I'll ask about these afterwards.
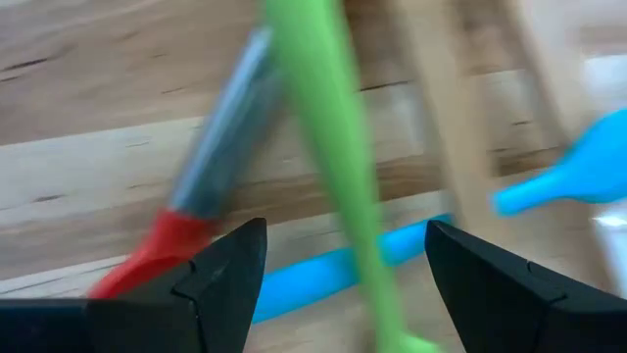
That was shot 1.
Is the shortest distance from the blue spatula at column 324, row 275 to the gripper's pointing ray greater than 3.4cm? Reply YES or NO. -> NO
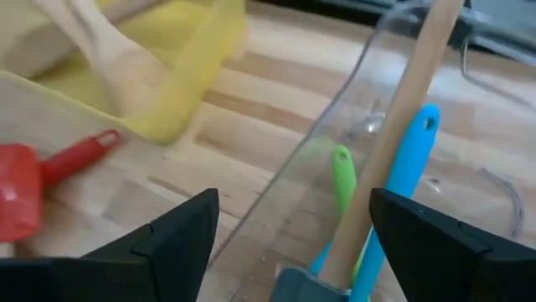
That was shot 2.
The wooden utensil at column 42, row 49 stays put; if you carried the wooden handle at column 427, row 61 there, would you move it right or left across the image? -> left
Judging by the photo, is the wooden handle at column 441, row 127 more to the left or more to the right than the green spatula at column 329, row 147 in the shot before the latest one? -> right
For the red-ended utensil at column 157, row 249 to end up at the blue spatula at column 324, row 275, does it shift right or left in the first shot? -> right
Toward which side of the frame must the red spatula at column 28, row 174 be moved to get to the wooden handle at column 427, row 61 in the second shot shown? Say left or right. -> right
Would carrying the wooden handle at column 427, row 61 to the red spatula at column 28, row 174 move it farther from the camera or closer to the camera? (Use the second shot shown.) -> farther
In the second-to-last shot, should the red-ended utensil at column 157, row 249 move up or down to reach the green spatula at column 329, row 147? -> up
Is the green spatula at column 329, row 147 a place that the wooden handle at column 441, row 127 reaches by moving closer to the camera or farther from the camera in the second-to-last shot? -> closer
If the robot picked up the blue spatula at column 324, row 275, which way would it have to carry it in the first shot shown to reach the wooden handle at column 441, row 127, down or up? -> up
